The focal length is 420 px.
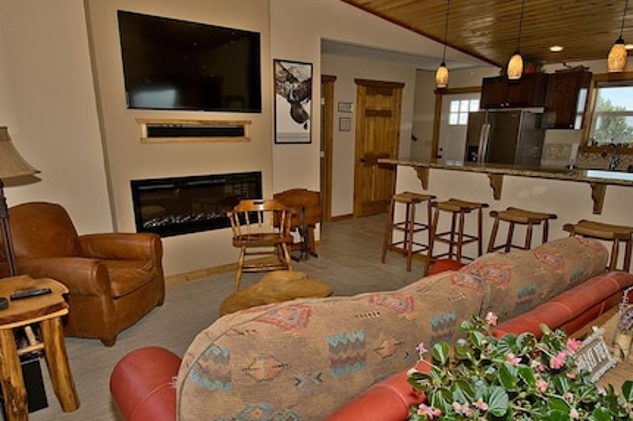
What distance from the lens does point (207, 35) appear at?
3.89m

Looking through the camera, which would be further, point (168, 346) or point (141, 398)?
point (168, 346)

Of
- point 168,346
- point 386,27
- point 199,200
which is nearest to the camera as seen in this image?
point 168,346

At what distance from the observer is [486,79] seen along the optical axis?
6.67 m

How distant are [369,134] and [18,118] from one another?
485 centimetres

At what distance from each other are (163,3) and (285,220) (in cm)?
213

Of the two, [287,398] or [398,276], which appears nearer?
[287,398]

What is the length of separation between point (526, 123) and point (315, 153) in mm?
3437

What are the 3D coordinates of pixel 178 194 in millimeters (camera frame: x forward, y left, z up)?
(3924, 1301, 141)

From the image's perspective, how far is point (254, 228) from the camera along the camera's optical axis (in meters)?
4.49

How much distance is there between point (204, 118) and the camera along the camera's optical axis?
3.97 metres

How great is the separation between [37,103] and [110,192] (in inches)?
33.1

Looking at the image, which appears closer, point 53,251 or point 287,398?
point 287,398

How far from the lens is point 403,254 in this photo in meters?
4.83

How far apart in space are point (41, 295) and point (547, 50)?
6.83 m

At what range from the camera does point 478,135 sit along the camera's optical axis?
674 centimetres

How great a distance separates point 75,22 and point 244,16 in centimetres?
147

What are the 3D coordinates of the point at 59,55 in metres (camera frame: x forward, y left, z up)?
(3.29, 1.99, 1.19)

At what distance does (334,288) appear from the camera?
3.84 metres

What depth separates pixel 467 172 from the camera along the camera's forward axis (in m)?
4.20

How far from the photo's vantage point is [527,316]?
51.1 inches

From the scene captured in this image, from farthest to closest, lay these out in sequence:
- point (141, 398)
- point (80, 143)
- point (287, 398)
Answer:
point (80, 143) > point (141, 398) > point (287, 398)

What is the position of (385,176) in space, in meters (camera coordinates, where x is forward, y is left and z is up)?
(7.17, -1.17, 0.55)
